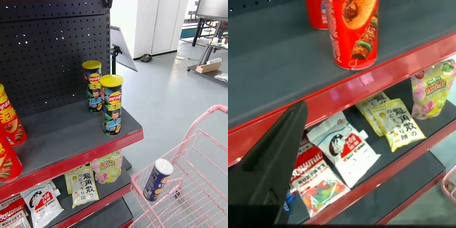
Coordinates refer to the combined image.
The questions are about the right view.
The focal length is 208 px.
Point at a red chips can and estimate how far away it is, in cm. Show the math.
Pixel: (354, 32)
Endpoints: (330, 35), (377, 35)
Apparent size = 377 - 330 = 47 px
Physical size ≈ 6.2 cm
Depth = focal length * physical size / apparent size = 208 * 6.2 / 47 = 27.4 cm
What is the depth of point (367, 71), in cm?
30.1
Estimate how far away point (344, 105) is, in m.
0.300
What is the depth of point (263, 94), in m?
0.269
